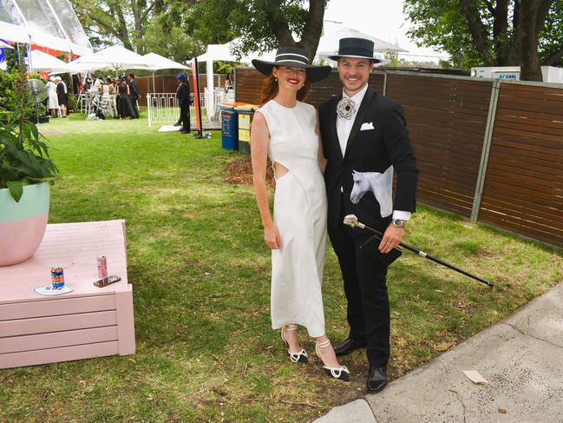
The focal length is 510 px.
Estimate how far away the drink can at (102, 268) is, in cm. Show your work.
Edge pixels: (101, 254), (102, 278)
Physical size across the line of sight ≈ 16.4 cm
Size in pixels = √((102 − 101)² + (278 − 254)²) = 24 px
Distance from the camera = focal length × physical size / size in pixels = 510 × 16.4 / 24 = 348.5 cm
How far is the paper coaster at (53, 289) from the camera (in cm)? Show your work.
Edge pixels: (34, 291), (71, 289)
Physical size across the line of sight ≈ 24.3 cm
Size in pixels = √((71 − 34)² + (291 − 289)²) = 37 px
Distance from the camera = focal length × physical size / size in pixels = 510 × 24.3 / 37 = 334.9 cm
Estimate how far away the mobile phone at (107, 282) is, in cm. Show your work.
Edge pixels: (94, 285), (119, 276)
Physical size across the line of sight ≈ 18.2 cm
Size in pixels = √((119 − 94)² + (285 − 276)²) = 27 px
Distance from the camera = focal length × physical size / size in pixels = 510 × 18.2 / 27 = 343.8 cm
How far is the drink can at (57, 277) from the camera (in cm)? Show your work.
Edge pixels: (57, 266), (58, 288)
Physical size across the line of sight ≈ 14.5 cm
Size in pixels = √((58 − 57)² + (288 − 266)²) = 22 px
Distance from the camera = focal length × physical size / size in pixels = 510 × 14.5 / 22 = 336.1 cm
